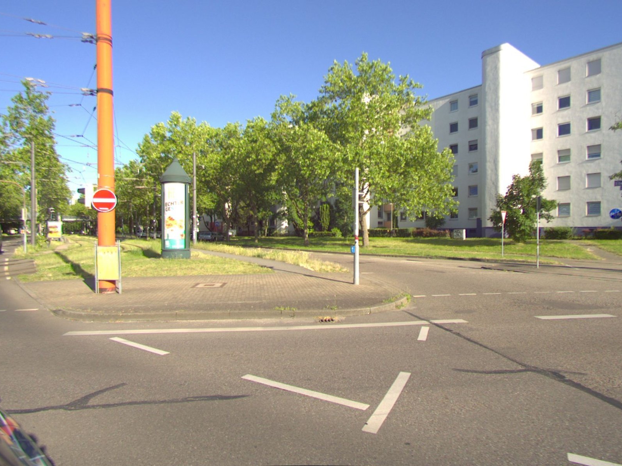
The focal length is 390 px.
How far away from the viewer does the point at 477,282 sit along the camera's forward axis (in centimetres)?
1194

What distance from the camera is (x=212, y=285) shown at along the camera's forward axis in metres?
11.5

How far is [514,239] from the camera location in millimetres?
36288

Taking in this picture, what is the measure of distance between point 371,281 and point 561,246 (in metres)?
24.1

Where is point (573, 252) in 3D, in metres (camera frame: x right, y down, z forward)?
(18.05, 1.28, 26.61)

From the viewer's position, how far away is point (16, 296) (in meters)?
10.1

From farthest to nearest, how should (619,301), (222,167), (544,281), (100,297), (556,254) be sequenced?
(222,167)
(556,254)
(544,281)
(100,297)
(619,301)

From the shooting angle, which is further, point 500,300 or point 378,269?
point 378,269

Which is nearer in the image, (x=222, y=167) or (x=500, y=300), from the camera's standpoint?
(x=500, y=300)

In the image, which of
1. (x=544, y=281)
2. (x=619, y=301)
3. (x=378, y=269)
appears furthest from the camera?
(x=378, y=269)

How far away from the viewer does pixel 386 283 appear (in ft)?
38.9

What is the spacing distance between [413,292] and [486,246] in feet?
89.0

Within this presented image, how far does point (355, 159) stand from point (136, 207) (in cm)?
5805

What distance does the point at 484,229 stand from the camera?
42.9m

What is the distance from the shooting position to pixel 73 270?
676 inches

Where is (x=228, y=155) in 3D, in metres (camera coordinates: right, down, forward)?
(-9.68, -8.80, 45.61)

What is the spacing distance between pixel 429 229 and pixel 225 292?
43631 mm

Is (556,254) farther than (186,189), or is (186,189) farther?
(556,254)

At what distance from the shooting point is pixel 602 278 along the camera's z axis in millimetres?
13608

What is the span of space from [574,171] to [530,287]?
36309 mm

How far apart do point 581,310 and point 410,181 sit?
23088mm

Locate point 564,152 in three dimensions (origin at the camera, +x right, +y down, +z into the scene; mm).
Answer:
(26626, -8254, 40581)

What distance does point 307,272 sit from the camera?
14.9m
